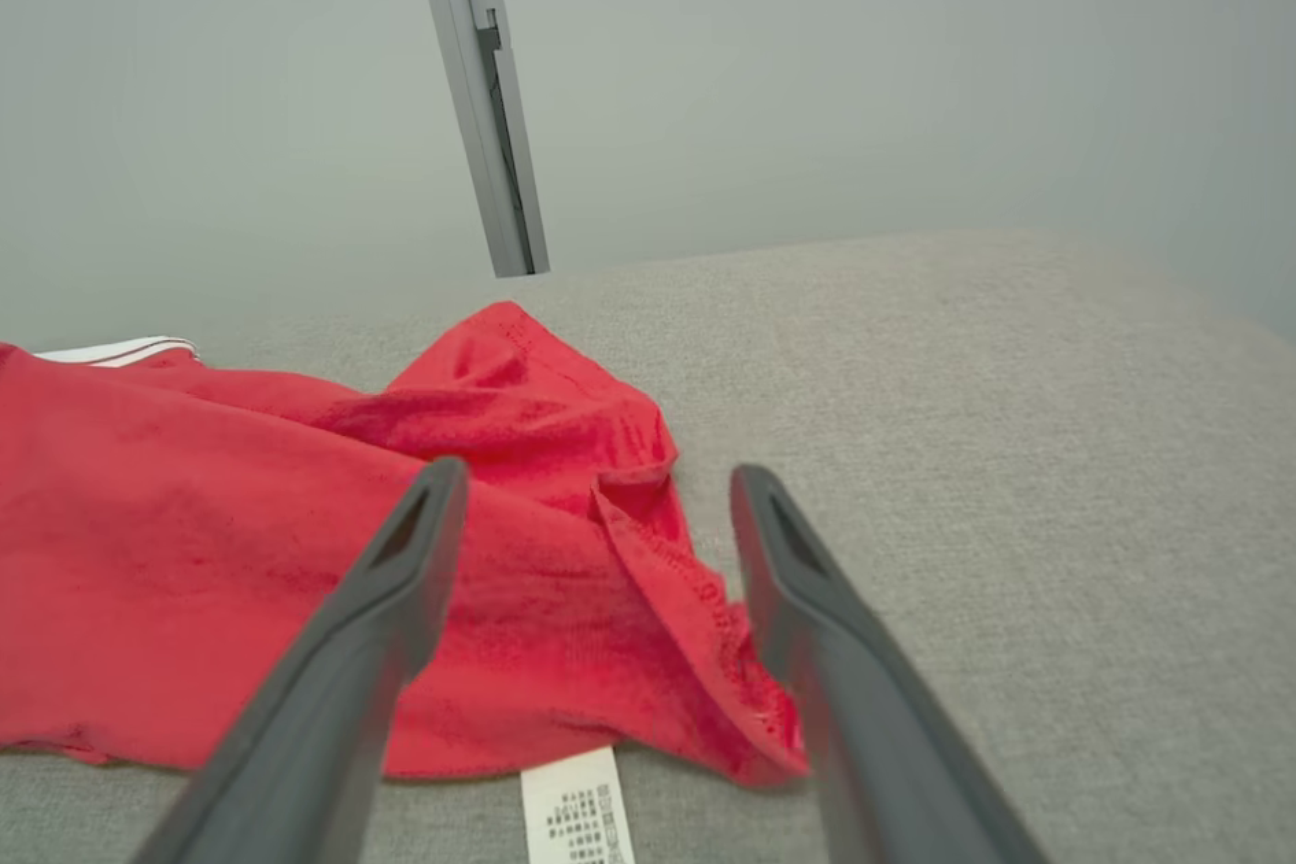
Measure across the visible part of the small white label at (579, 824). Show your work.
Real span ≈ 2.5 cm
Opposite edges: (526, 835), (626, 815)
Span in the image = sqrt((626 - 526)^2 + (835 - 815)^2) = 102 px
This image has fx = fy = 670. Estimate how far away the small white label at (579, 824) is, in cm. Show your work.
Distance = focal length * real span / span in the image = 670 * 2.5 / 102 = 16.4 cm
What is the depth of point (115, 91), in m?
0.643
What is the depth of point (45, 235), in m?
0.734
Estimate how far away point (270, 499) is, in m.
0.228
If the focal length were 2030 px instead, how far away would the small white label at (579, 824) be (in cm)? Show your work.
Distance = focal length * real span / span in the image = 2030 * 2.5 / 102 = 49.8 cm
